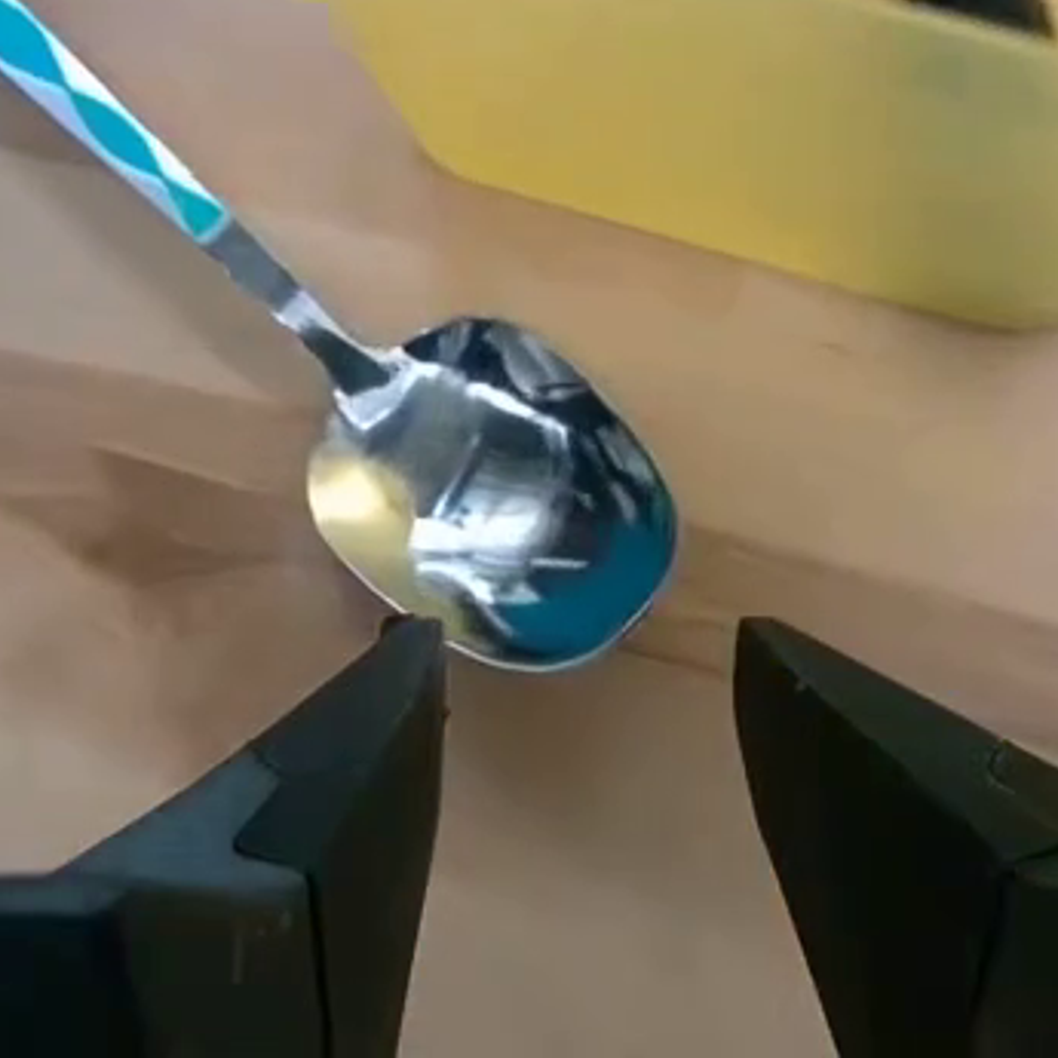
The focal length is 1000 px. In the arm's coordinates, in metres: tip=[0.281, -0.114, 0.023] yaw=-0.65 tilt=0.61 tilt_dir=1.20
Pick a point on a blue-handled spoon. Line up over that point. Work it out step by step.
Blue-handled spoon: at (461, 522)
Spot straight below the gripper: (638, 678)
Error right in the image ≈ -0.022 m
Error up in the image ≈ 0.020 m
Image right, in the arm's axes = (cos(yaw), sin(yaw)) = (cos(-0.65), sin(-0.65)) = (0.796, -0.605)
Image up, in the arm's axes = (-sin(yaw), cos(yaw)) = (0.605, 0.796)
Move = error right * image right + error up * image up = -0.022 * (0.796, -0.605) + 0.020 * (0.605, 0.796) = (-0.005, 0.029) m
New position = tip + move = (0.281, -0.114) + (-0.005, 0.029) = (0.276, -0.085) m
Length of the move = sqrt((-0.005)^2 + 0.029^2) = 0.029 m
Lined up already (within 0.02 m)? 0.029 >= 0.02, so no
